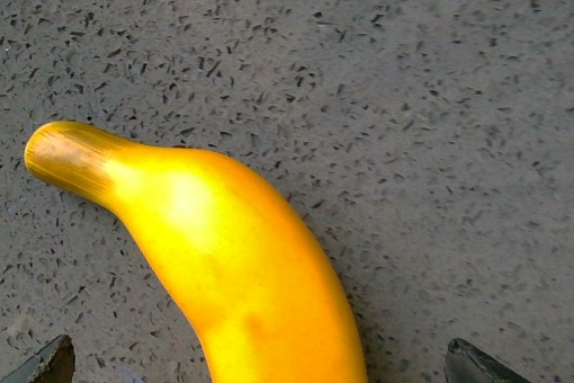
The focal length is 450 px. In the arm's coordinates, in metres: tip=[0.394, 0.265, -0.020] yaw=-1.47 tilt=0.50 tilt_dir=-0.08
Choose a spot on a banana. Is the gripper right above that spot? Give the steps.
Banana: pixel (243, 267)
Where the gripper would land: (258, 350)
Offset right in the image ~ -0.005 m
Offset up in the image ~ 0.020 m
Image right, in the arm's axes = (cos(yaw), sin(yaw)) = (cos(-1.47), sin(-1.47)) = (0.101, -0.995)
Image up, in the arm's axes = (-sin(yaw), cos(yaw)) = (0.995, 0.101)
Move = offset right * image right + offset up * image up = -0.005 * (0.101, -0.995) + 0.020 * (0.995, 0.101) = (0.019, 0.007) m
Goal = tip + move = (0.394, 0.265) + (0.019, 0.007) = (0.413, 0.272) m
Distance to move = sqrt(0.019**2 + 0.007**2) = 0.02025 m
Lined up (within 0.02 m)? 0.02025 >= 0.02, so no
